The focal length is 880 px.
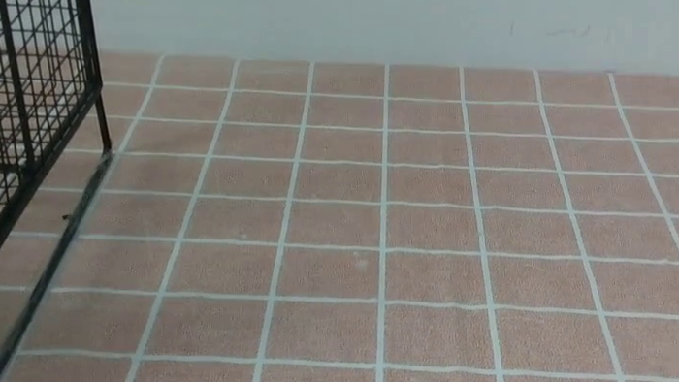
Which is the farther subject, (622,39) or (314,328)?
(622,39)

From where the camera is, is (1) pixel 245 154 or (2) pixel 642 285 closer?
(2) pixel 642 285

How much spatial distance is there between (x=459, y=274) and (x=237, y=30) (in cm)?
27.9

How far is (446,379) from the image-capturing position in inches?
14.25

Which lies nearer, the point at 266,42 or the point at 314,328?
the point at 314,328

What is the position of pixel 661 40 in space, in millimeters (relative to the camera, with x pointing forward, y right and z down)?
(607, 222, -104)

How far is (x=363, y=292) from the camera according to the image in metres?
0.41

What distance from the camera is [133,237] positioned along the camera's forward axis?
0.45 metres

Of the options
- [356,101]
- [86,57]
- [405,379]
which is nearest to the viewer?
[405,379]

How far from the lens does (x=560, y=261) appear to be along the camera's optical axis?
433 mm

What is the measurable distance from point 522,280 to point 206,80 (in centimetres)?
27.6

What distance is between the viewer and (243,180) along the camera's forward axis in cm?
49.2

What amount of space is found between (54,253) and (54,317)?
0.05 m

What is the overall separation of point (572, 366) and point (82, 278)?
0.745 feet

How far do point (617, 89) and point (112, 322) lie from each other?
0.38 metres

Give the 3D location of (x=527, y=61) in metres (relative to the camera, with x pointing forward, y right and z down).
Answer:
(0.622, 0.132, -0.091)

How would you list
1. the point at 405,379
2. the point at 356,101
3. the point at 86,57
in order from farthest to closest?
the point at 356,101 → the point at 86,57 → the point at 405,379

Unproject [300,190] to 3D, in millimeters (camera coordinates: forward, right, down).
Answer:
(485, -22, 0)

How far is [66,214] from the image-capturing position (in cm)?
45.9

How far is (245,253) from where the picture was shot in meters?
0.43

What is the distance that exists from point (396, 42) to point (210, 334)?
302 mm

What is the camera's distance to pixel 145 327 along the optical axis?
1.274 feet

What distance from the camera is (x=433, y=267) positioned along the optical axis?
427mm
